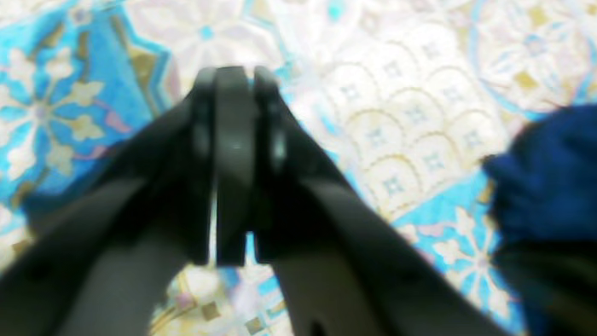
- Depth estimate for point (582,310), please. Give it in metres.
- 0.261 m
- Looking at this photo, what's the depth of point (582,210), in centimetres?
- 29.6 cm
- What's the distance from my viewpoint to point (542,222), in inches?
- 11.2 in
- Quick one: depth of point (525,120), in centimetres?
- 28.9 cm
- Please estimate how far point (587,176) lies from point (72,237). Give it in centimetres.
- 30.6 cm
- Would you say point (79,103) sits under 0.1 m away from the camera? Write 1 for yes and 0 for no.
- 0
